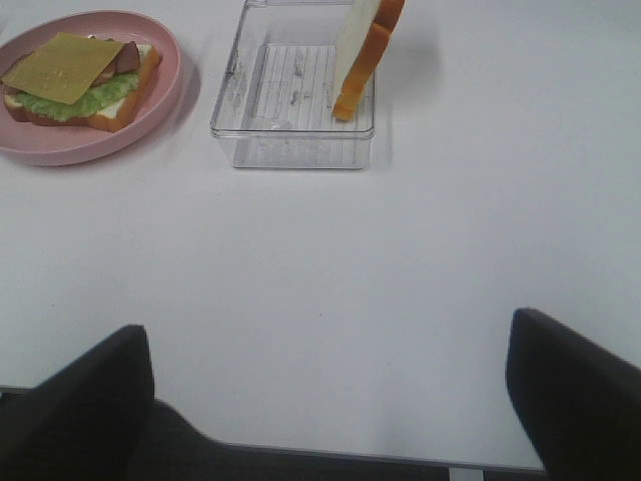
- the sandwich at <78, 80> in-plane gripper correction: 8.3 inches left, 1.1 inches up
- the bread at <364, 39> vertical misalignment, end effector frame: 2.6 inches up
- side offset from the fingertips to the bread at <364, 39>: 1.6 inches right
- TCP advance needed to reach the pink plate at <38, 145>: 13.9 inches
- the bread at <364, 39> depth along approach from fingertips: 12.2 inches
